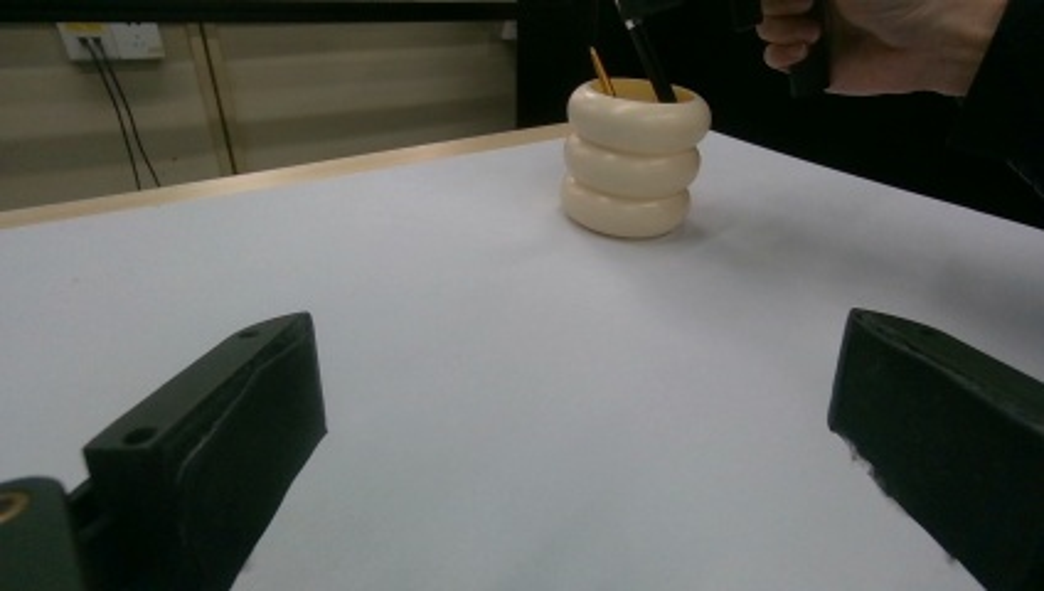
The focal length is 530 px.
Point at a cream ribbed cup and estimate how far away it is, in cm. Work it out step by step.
Position in the image: (631, 153)
Endpoints: (564, 151), (699, 165)
Span in the image = √((699 − 564)² + (165 − 151)²) = 136 px
Real span ≈ 9.6 cm
Distance = focal length × real span ÷ span in the image = 530 × 9.6 ÷ 136 = 37.4 cm
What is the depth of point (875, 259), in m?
0.40
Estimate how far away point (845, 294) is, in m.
0.35
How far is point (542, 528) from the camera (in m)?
0.19
